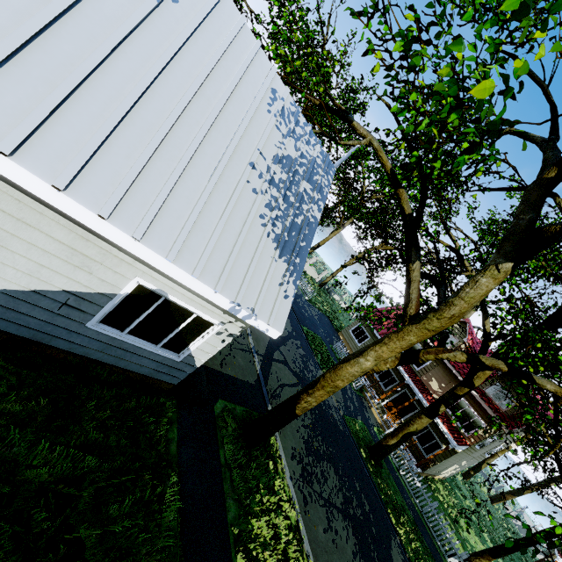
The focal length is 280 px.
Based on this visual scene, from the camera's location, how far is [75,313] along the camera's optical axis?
4.70 meters

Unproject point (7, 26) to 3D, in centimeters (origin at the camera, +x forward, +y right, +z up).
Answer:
(287, -279, 259)

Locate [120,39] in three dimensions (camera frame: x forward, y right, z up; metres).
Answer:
(3.62, -2.07, 3.12)

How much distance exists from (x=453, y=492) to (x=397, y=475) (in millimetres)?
12820

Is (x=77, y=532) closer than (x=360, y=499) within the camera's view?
Yes

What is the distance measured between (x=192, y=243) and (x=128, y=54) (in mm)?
2605

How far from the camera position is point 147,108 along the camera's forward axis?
3.90m

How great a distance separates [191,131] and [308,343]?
16.5m

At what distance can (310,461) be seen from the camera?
10047mm

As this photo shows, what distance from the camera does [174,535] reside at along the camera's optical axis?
16.2 ft

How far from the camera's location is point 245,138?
5.26 m

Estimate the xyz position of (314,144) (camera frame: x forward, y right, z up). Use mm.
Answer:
(6984, 840, 3394)

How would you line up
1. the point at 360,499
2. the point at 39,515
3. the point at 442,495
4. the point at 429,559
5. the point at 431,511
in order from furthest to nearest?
the point at 442,495
the point at 431,511
the point at 429,559
the point at 360,499
the point at 39,515

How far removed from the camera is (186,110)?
4.36 metres

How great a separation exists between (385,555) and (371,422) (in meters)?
8.63

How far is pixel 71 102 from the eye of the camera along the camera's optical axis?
3.25 meters

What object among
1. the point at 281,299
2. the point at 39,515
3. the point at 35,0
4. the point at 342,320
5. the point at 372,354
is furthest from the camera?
the point at 342,320

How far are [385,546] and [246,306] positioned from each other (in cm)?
1160

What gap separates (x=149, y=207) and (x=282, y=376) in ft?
34.3

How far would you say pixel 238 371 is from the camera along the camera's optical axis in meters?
9.95

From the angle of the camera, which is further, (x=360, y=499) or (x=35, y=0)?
(x=360, y=499)

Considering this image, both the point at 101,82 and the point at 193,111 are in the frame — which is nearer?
the point at 101,82

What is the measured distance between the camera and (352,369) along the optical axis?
6.62 metres
